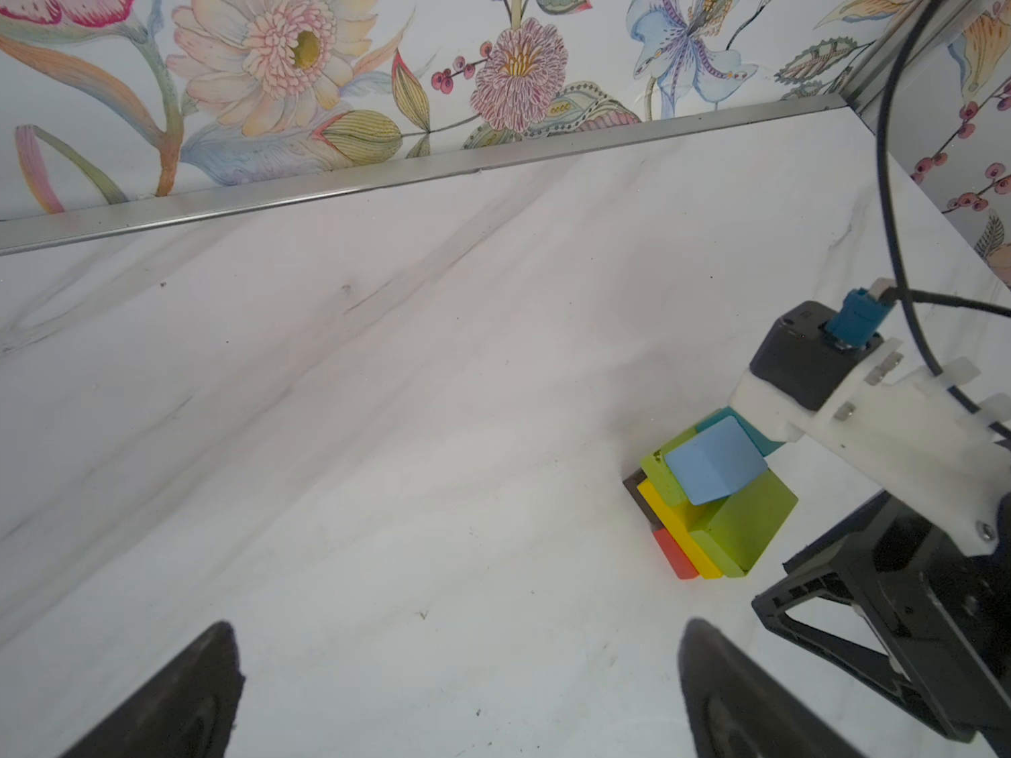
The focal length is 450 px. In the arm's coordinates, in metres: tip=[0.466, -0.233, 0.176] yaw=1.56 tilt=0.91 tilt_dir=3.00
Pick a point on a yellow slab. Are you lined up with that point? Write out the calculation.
Yellow slab: at (675, 515)
Spot straight below the gripper: (409, 632)
Offset right in the picture: about 0.148 m
Offset up in the picture: about 0.055 m
Picture right, in the arm's axes = (cos(yaw), sin(yaw)) = (cos(1.56), sin(1.56)) = (0.011, 1.000)
Picture up, in the arm's axes = (-sin(yaw), cos(yaw)) = (-1.000, 0.011)
Move = offset right * picture right + offset up * picture up = 0.148 * (0.011, 1.000) + 0.055 * (-1.000, 0.011) = (-0.053, 0.149) m
Target = tip + move = (0.466, -0.233) + (-0.053, 0.149) = (0.413, -0.084) m
Distance to move = sqrt((-0.053)^2 + 0.149^2) = 0.158 m
Lined up (within 0.02 m)? 0.158 >= 0.02, so no
